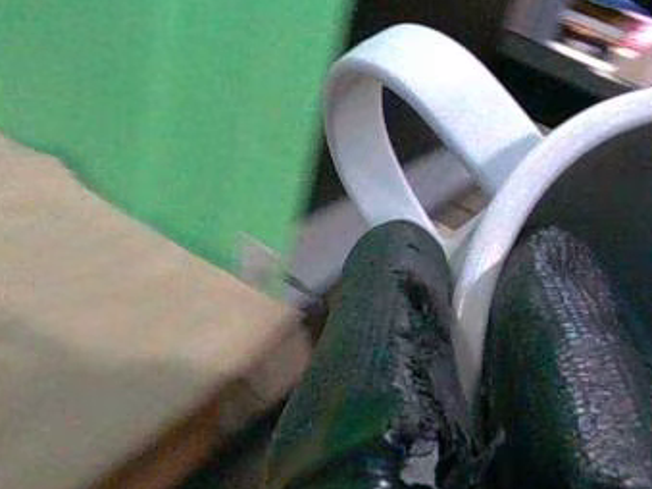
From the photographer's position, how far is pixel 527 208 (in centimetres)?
8.7

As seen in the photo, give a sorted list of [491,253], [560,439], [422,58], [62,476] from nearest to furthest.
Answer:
[560,439]
[491,253]
[422,58]
[62,476]

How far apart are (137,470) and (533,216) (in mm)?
242

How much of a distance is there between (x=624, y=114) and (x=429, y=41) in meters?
0.031

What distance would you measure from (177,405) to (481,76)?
244 mm

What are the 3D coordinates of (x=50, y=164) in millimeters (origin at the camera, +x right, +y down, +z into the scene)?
(-139, -41, 412)

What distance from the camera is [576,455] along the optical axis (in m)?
0.059

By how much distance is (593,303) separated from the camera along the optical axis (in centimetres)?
7.1

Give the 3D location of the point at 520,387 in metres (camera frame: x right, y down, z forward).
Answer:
(0.017, 0.012, 0.068)

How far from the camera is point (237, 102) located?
0.308m

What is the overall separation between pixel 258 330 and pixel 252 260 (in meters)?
0.036

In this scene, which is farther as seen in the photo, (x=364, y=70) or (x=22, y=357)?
(x=22, y=357)

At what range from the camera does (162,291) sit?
0.364m

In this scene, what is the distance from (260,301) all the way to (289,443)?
0.986ft

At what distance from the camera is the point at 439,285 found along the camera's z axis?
0.254 ft

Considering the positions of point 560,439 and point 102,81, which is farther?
point 102,81

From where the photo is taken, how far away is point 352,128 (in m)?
0.133

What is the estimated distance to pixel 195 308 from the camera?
35.6 cm

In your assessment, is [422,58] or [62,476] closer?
[422,58]

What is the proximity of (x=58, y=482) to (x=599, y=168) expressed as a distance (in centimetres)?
24.2

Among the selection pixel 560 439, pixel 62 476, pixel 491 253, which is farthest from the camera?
pixel 62 476

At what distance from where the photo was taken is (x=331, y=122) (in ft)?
0.436

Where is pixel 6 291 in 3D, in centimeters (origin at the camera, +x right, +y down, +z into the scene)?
(-13.6, 2.0, 35.3)
